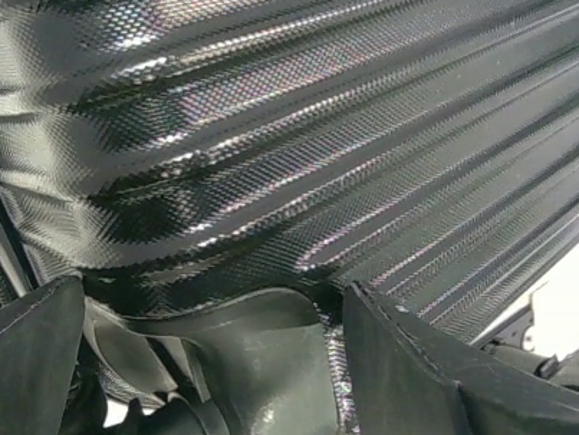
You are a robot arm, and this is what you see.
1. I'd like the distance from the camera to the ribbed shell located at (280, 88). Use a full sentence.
The camera's distance to the ribbed shell located at (280, 88) comes out to 131 mm.
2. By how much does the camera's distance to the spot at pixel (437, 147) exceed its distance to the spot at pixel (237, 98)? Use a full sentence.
The range offset of the spot at pixel (437, 147) beyond the spot at pixel (237, 98) is 42 mm.
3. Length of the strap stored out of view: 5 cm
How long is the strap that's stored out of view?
The strap stored out of view is 5 cm long.
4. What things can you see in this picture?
I can see a dark ribbed shell, two dark gripper fingers, a smooth dark curved piece between them, and a bright patch at the lower right.
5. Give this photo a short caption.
Gripper close to a glossy ribbed shell
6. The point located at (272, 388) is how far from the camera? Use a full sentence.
The depth at the point located at (272, 388) is 151 mm.
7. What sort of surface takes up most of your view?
Most of the view is a shiny, dark surface with ridges and a fine texture.
